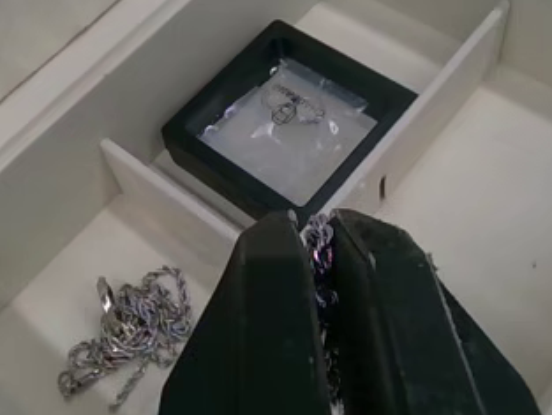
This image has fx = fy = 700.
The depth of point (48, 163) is 22 cm.
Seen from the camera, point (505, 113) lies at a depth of 26 cm.
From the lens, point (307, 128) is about 26 cm away.
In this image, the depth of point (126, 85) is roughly 23 cm.
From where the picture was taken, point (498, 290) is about 23 cm away.
